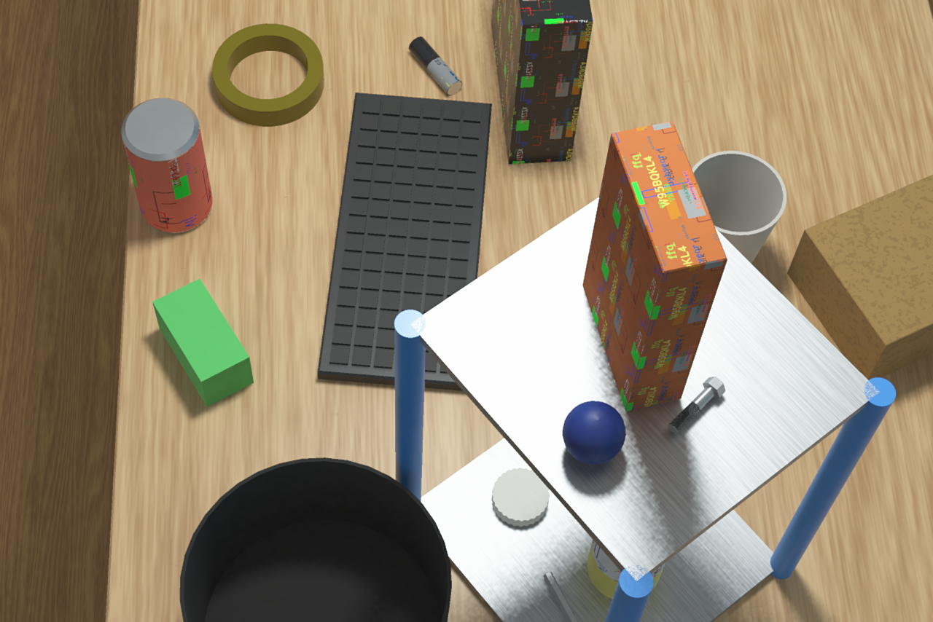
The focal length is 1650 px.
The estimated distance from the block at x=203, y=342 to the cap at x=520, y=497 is one foot.
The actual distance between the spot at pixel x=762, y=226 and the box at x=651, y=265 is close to two feet.
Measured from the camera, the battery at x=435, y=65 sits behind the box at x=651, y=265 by two feet.
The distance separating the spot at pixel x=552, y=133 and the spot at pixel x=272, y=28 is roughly one foot.
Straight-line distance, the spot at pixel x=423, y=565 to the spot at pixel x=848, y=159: two feet.
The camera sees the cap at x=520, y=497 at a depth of four feet.
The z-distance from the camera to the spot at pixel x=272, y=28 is five feet.
